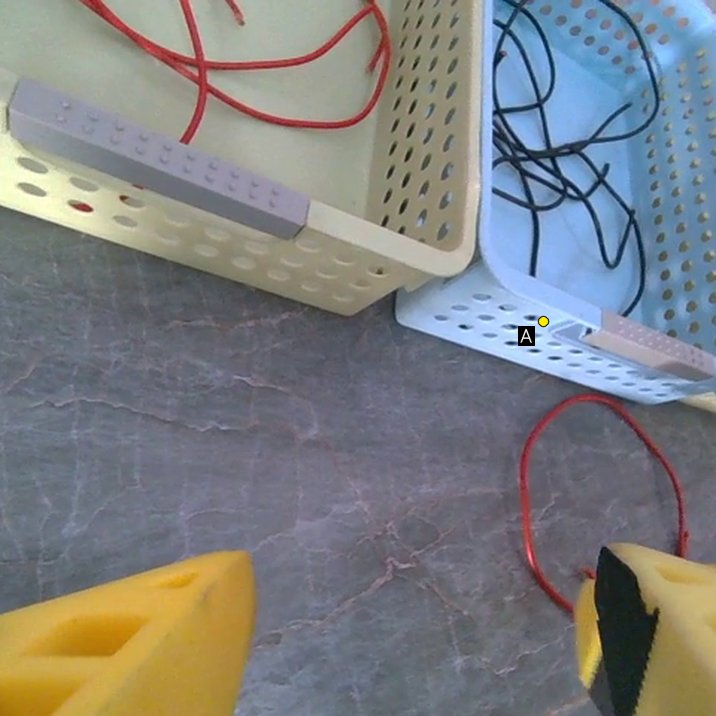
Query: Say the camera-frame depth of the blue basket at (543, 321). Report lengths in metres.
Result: Roughly 0.255 metres.
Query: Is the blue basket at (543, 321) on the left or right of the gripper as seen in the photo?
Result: Right.
